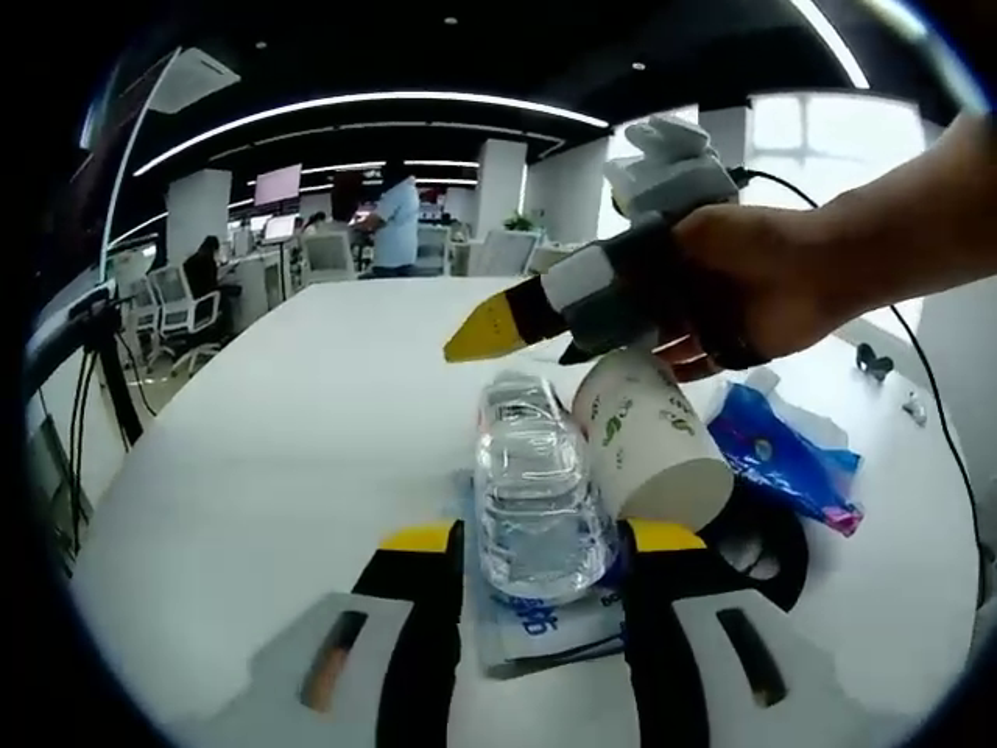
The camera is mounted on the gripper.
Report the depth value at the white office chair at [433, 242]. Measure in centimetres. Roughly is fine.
260 cm
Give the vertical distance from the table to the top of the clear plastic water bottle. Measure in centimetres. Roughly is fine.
6 cm
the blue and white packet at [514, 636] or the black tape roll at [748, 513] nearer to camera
the blue and white packet
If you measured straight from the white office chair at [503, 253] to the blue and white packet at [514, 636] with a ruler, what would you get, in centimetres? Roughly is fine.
230 cm
